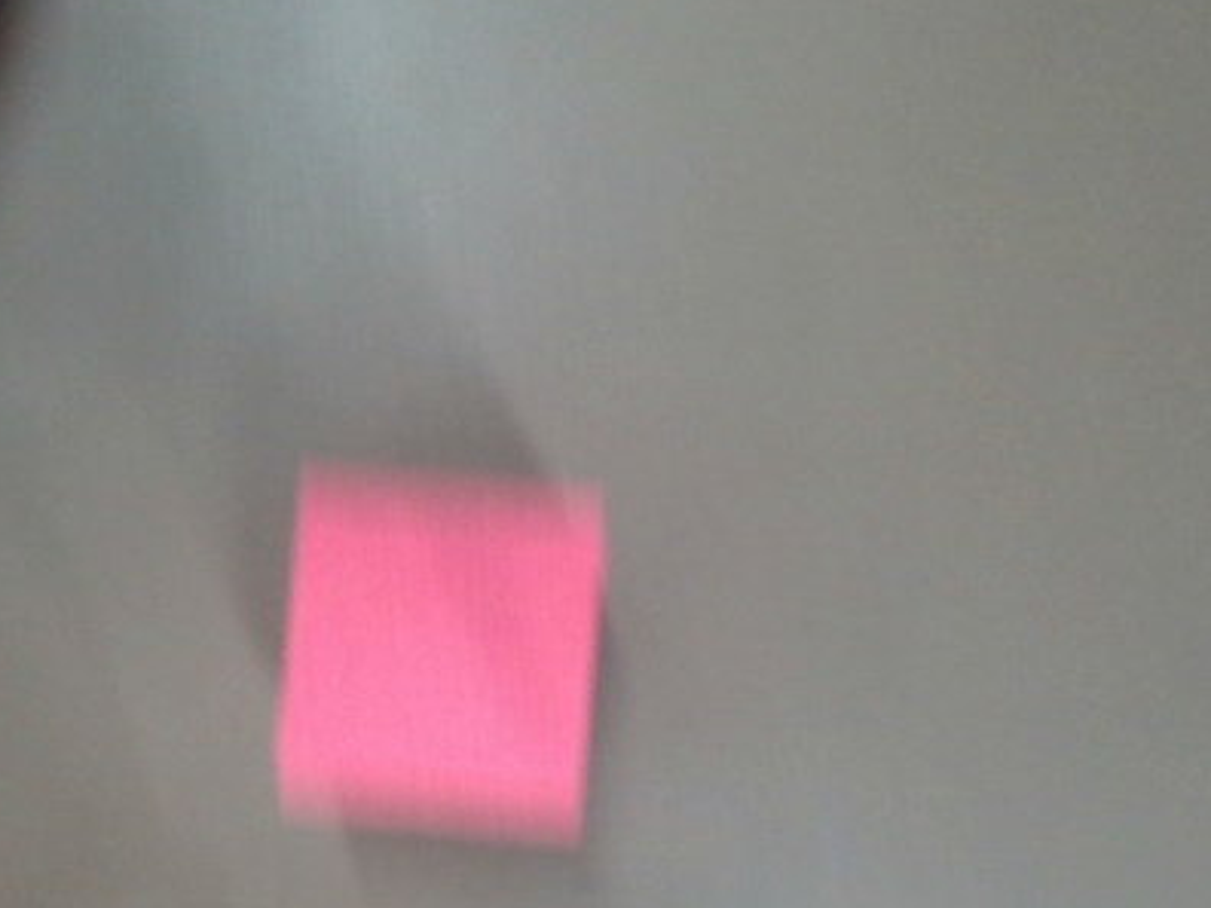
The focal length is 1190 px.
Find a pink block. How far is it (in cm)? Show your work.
Position in the image: (444, 594)
Opposite edges: (289, 641), (594, 667)
Size in pixels = √((594 - 289)² + (667 - 641)²) = 306 px
Real size ≈ 6.0 cm
Distance = focal length · real size / size in pixels = 1190 · 6.0 / 306 = 23.3 cm
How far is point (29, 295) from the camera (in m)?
0.291
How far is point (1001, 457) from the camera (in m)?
0.293
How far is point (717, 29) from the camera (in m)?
0.291
